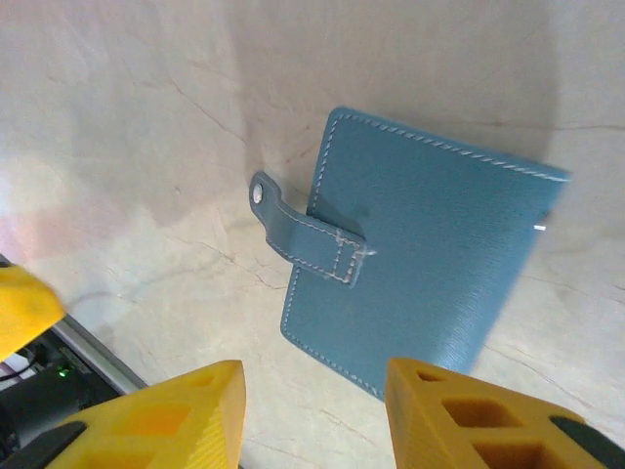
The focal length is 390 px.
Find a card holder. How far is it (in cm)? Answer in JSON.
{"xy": [420, 264], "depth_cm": 13.4}
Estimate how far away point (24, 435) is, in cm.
31.8
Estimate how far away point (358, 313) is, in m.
0.15
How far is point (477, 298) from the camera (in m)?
0.13
